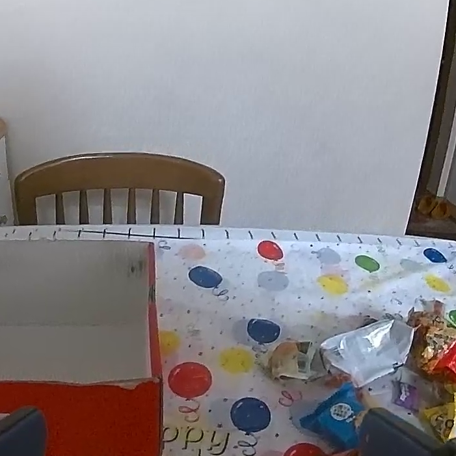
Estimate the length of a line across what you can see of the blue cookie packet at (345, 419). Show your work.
Physical size ≈ 4.8 cm
Endpoints: (322, 438), (364, 404)
Size in pixels = sqrt((364 - 322)^2 + (438 - 404)^2) = 54 px
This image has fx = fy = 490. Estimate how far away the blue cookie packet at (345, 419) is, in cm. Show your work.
Depth = focal length * physical size / size in pixels = 490 * 4.8 / 54 = 43.6 cm
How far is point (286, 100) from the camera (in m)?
1.280
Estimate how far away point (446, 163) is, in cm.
291.2
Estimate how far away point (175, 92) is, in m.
1.236
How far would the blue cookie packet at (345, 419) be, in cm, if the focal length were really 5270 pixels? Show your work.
Depth = focal length * physical size / size in pixels = 5270 * 4.8 / 54 = 468.4 cm
